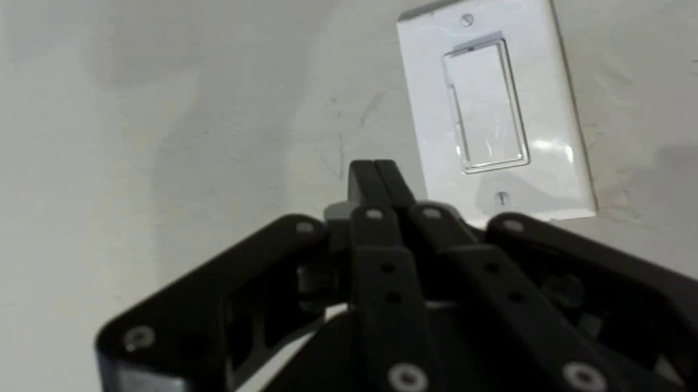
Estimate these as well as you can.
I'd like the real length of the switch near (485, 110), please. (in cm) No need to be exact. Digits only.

7

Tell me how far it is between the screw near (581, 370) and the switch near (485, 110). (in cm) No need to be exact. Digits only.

21

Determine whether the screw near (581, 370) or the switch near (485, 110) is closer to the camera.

screw

